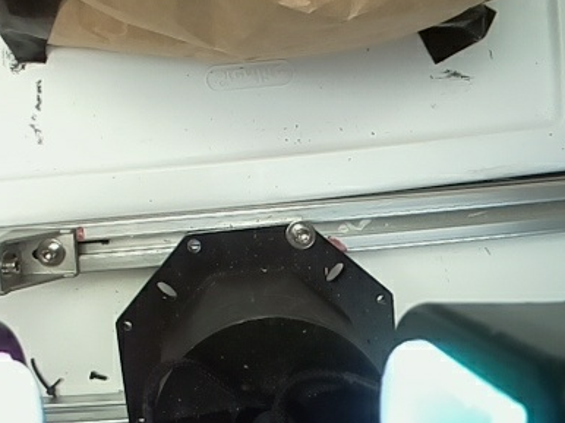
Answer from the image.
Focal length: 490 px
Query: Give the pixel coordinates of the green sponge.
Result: I can't spot any green sponge.
